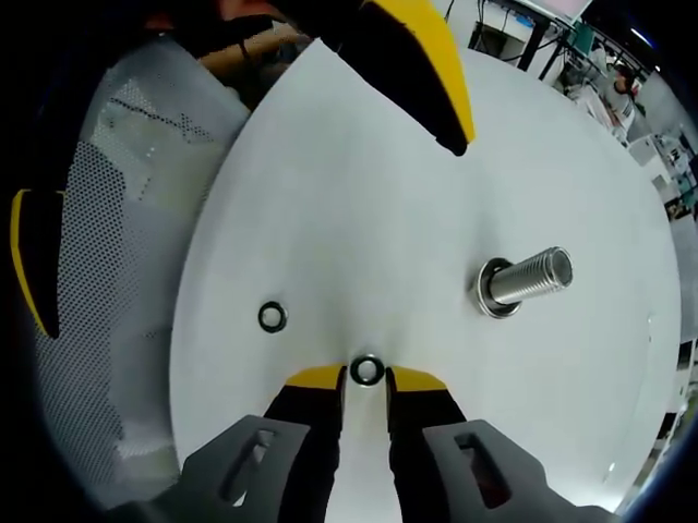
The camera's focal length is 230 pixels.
From the lens, pixel 185,141 is about 13.3 centimeters away.
Looking at pixel 452,340 and pixel 505,158, the camera sits closer to pixel 452,340.
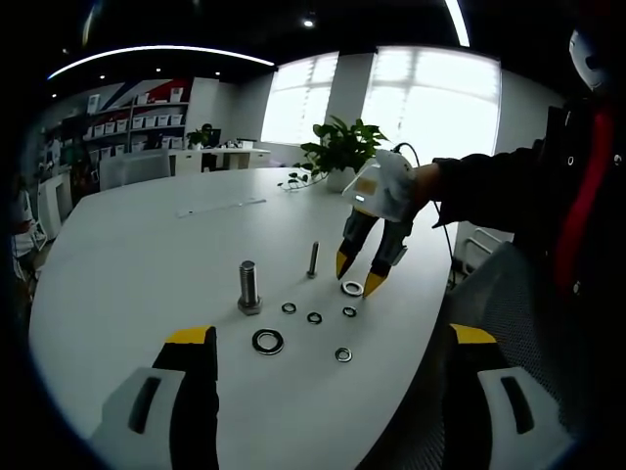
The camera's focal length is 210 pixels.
From the lens, pixel 412,85 is about 183.9 centimeters away.
Looking at pixel 238,92 and pixel 266,263, the camera sits closer to pixel 266,263.
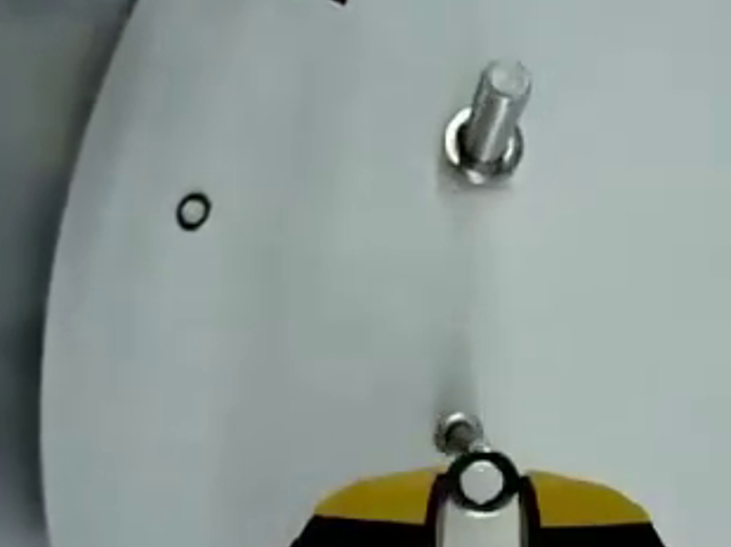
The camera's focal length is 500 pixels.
From the lens, pixel 55,425 is about 21.3 centimeters away.
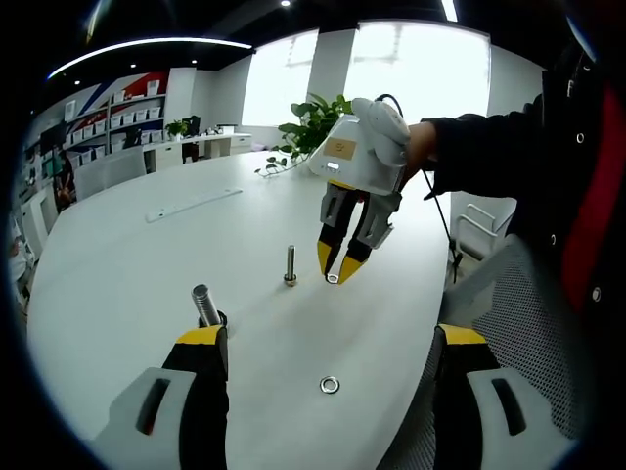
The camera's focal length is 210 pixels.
From the lens, pixel 181,216 is about 39.8 centimeters away.
